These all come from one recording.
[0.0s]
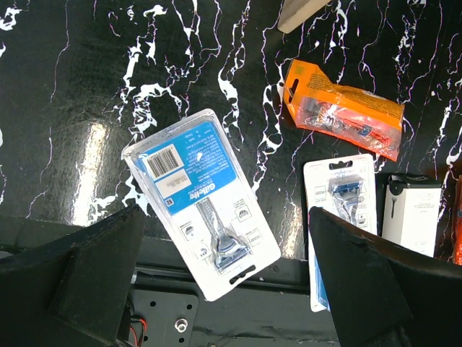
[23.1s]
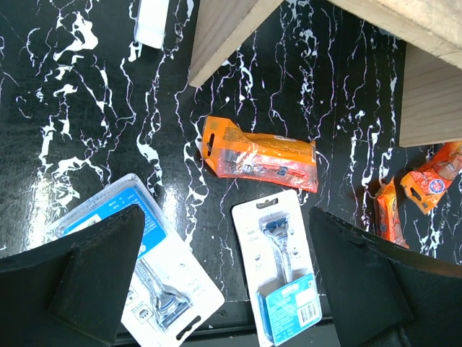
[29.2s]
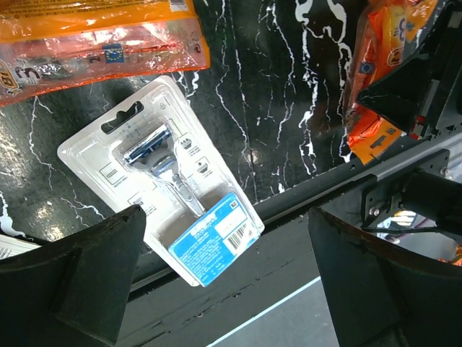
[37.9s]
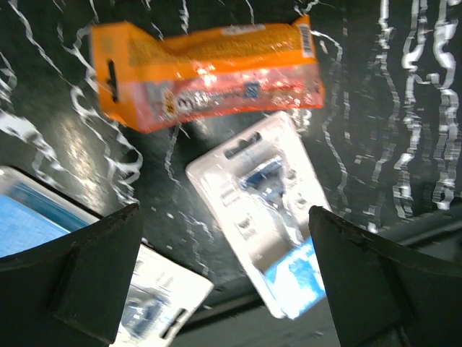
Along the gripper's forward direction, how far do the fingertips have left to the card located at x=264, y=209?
6.5 cm.

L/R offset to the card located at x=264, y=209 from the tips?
3.1 cm right.

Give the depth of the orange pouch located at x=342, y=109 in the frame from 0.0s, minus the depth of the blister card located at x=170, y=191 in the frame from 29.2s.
6.0 cm.

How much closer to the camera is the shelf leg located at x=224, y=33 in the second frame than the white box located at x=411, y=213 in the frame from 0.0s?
11.0 cm.

